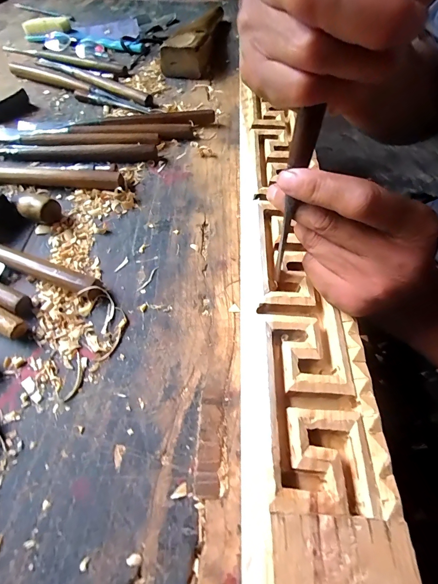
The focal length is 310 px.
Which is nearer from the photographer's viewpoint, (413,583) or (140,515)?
(413,583)

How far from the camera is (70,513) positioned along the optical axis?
0.641 ft

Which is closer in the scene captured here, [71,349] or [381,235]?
[381,235]

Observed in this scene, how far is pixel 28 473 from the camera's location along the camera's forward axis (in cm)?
20.4

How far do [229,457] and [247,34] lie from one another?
0.246 meters

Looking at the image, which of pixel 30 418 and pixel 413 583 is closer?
pixel 413 583

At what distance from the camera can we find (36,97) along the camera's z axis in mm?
439

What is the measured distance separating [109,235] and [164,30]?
0.556m

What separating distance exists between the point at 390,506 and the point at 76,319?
0.238 meters

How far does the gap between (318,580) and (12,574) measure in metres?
0.160

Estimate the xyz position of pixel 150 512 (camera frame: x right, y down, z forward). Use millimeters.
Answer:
(-41, 128, 196)

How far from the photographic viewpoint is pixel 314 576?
161mm

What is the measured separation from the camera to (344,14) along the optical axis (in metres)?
0.110

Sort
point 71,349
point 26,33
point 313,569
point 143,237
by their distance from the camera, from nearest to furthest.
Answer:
1. point 313,569
2. point 71,349
3. point 143,237
4. point 26,33

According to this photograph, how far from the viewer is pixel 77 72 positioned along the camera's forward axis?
0.461 m

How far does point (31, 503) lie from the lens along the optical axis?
0.196 m

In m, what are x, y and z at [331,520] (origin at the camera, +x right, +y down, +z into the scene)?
(0.057, 0.114, 0.172)

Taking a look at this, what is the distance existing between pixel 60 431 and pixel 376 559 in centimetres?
19.3

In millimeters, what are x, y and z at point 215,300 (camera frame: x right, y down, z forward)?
(-4, 6, 270)

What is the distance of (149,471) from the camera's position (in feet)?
0.677

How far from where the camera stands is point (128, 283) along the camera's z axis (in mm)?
277

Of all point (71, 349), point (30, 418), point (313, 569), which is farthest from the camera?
point (71, 349)

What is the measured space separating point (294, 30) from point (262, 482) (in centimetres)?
22.4
